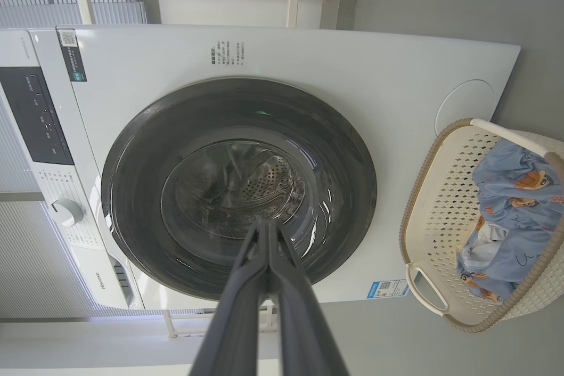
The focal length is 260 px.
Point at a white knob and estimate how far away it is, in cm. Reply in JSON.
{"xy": [65, 212], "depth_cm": 44.0}
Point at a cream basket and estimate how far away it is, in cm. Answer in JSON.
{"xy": [441, 211], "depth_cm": 47.6}
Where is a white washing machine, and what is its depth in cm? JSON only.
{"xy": [202, 129], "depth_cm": 36.3}
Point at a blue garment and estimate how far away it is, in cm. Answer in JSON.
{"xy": [519, 195], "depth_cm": 32.0}
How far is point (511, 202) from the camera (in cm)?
33.7
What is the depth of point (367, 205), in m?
0.449
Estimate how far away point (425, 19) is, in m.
0.601
